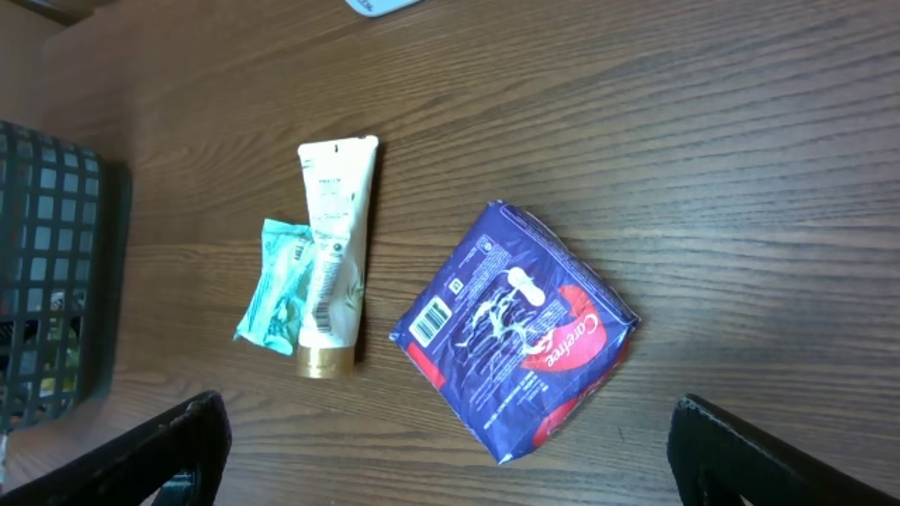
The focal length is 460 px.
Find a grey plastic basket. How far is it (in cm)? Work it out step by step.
Location: (63, 190)
Edges: (65, 142), (65, 411)
Apparent size = 411 − 142 = 269 px
Physical size ≈ 33.3 cm
Distance from the camera = focal length × physical size / apparent size = 460 × 33.3 / 269 = 56.9 cm
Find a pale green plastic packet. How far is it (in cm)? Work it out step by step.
Location: (273, 318)
Edges: (263, 346), (296, 225)
Apparent size = √((296 − 263)² + (346 − 225)²) = 125 px
Physical size ≈ 11.7 cm
Distance from the camera = focal length × physical size / apparent size = 460 × 11.7 / 125 = 43.1 cm
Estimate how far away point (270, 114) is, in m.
0.50
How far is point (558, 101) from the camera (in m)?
0.34
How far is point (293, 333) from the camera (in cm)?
39.1
